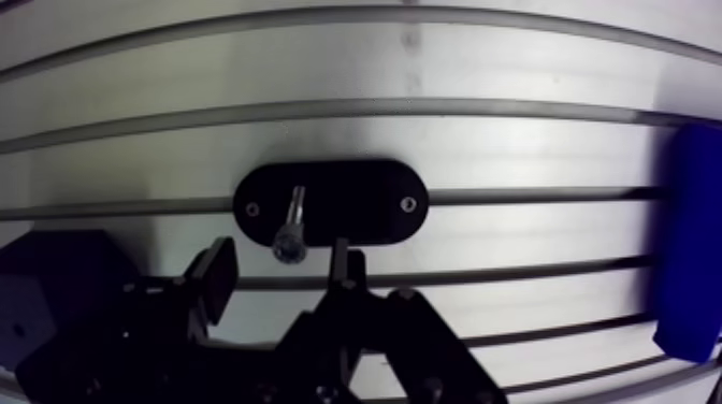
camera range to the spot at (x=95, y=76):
0.20 meters
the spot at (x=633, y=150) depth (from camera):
0.22 meters
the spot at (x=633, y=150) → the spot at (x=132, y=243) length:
0.32 meters
